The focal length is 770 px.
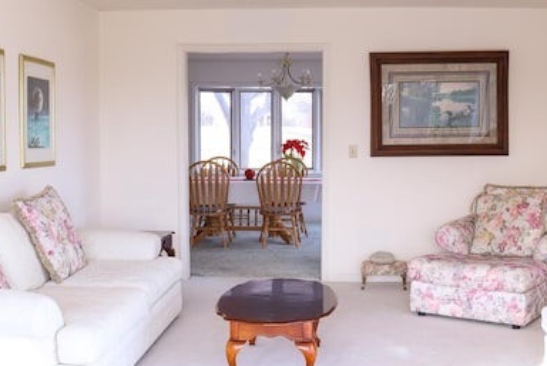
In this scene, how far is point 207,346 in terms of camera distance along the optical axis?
4.44 meters

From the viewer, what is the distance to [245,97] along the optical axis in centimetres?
1047

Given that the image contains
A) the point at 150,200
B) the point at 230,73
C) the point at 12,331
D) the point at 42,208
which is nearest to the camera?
the point at 12,331

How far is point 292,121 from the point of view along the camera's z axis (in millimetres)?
10523

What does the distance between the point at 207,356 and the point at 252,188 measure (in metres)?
5.05

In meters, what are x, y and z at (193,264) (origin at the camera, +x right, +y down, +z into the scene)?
(-0.77, 0.78, 7.33)

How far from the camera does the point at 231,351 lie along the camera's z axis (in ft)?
11.9

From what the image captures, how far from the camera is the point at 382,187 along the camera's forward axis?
6324mm

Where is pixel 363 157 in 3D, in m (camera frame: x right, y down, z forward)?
(0.75, -0.21, 6.33)

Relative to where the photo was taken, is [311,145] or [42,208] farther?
[311,145]

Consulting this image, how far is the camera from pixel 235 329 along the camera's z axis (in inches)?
143

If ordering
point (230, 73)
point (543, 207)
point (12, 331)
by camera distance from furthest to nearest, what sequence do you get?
point (230, 73), point (543, 207), point (12, 331)

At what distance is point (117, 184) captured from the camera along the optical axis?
6.53m

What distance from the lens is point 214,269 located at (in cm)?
698

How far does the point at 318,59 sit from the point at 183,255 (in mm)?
4453

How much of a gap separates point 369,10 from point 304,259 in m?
2.53

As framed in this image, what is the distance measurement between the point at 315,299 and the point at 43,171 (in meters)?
2.32

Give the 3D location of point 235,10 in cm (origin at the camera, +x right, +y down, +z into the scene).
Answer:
(-30, -140, 630)

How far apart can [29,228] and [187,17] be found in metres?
2.68

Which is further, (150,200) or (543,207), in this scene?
(150,200)

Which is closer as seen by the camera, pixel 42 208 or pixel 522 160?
pixel 42 208

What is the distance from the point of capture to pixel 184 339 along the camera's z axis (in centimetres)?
459

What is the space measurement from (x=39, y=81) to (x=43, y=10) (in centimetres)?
50
